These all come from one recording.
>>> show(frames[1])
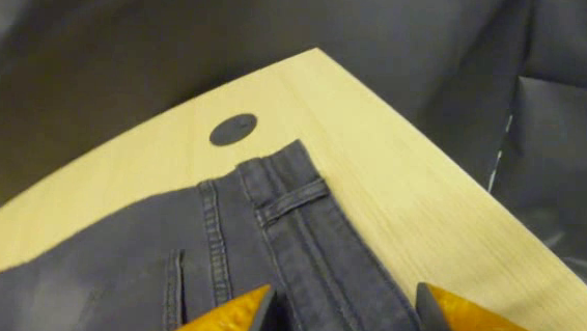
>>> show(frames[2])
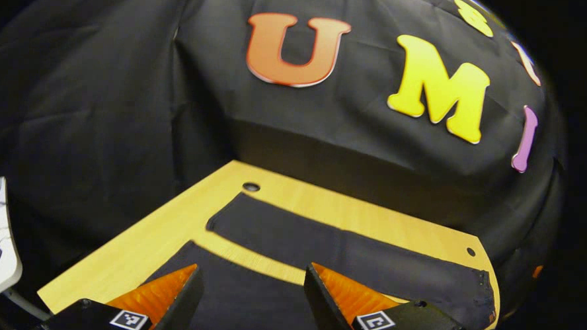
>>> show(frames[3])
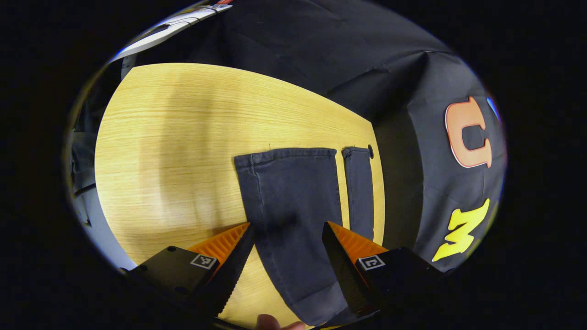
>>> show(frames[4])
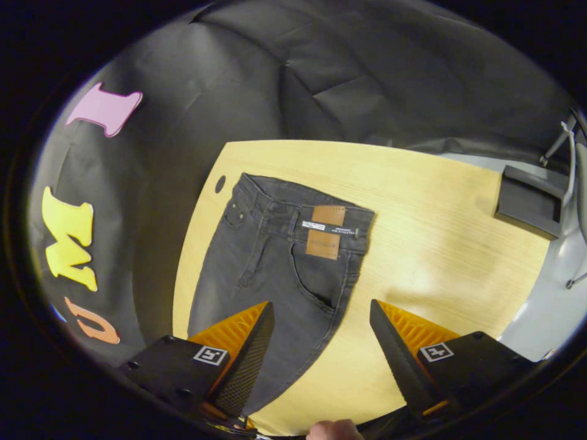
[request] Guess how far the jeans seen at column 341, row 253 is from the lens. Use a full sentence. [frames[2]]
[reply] The jeans seen at column 341, row 253 lies at roughly 39.6 centimeters from the camera.
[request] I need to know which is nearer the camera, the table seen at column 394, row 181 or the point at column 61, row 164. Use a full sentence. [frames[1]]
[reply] Weighing the table seen at column 394, row 181 against the point at column 61, row 164 for camera distance, the nearer is the table seen at column 394, row 181.
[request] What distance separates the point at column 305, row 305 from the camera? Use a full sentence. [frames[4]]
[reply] The point at column 305, row 305 has a depth from the camera of 22.2 centimeters.
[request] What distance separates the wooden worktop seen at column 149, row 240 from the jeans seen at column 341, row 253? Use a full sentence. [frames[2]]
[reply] The vector from the wooden worktop seen at column 149, row 240 to the jeans seen at column 341, row 253 has a length of 37.8 centimeters.
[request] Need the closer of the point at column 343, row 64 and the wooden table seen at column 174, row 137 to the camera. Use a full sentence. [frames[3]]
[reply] Of the point at column 343, row 64 and the wooden table seen at column 174, row 137, the camera is closer to the wooden table seen at column 174, row 137.
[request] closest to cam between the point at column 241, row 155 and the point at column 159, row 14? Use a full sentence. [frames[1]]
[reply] Between the point at column 241, row 155 and the point at column 159, row 14, the one closer to the camera is the point at column 241, row 155.
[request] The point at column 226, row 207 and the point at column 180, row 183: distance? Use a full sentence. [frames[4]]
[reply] distance from the point at column 226, row 207 to the point at column 180, row 183 is roughly 25.9 centimeters
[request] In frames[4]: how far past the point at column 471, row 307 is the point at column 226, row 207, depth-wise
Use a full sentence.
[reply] Measured from the camera, the point at column 226, row 207 sits behind the point at column 471, row 307 by 32.4 centimeters.
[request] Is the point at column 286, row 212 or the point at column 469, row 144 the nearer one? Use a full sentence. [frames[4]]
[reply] Of the point at column 469, row 144 and the point at column 286, row 212, the one nearer the lens is the point at column 286, row 212.
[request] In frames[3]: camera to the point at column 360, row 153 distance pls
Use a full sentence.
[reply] The point at column 360, row 153 sits 37.1 centimeters from the camera.
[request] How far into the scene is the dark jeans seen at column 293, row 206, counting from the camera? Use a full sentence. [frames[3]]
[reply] The distance from the camera to the dark jeans seen at column 293, row 206 is 19.2 centimeters.
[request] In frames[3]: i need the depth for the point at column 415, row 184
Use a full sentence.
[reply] The point at column 415, row 184 lies at roughly 42.3 centimeters from the camera.
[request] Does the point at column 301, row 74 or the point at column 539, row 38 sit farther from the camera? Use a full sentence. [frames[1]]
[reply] Between the point at column 301, row 74 and the point at column 539, row 38, the more distant from the lens is the point at column 539, row 38.
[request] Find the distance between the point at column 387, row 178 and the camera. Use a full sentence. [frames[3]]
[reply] From the lens, the point at column 387, row 178 is about 53.8 centimeters away.
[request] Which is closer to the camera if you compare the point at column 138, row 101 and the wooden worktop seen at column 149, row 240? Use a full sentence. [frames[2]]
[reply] Of the two, the point at column 138, row 101 and the wooden worktop seen at column 149, row 240, the one nearest the camera is the wooden worktop seen at column 149, row 240.
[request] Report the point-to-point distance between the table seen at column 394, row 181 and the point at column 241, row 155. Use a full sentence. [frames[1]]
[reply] The direct distance between the table seen at column 394, row 181 and the point at column 241, row 155 works out to 13.9 centimeters.
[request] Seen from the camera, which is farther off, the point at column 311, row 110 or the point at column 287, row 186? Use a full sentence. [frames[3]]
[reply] Between the point at column 311, row 110 and the point at column 287, row 186, the object deeper in the scene is the point at column 311, row 110.
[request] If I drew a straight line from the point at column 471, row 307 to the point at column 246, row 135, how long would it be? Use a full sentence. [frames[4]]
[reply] The distance separating the point at column 471, row 307 and the point at column 246, row 135 is roughly 73.0 centimeters.
